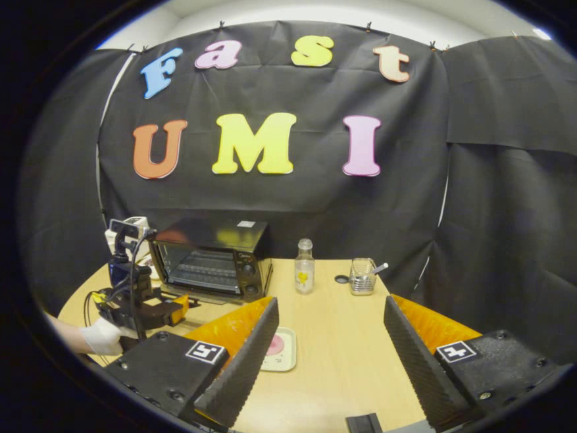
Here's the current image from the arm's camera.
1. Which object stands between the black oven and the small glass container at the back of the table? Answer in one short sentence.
A clear bottle stands between them.
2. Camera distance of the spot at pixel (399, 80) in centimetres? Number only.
74.1
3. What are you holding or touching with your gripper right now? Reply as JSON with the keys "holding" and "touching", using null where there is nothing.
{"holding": null, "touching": null}
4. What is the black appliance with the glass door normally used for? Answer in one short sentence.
It is normally used for baking, toasting or heating food.
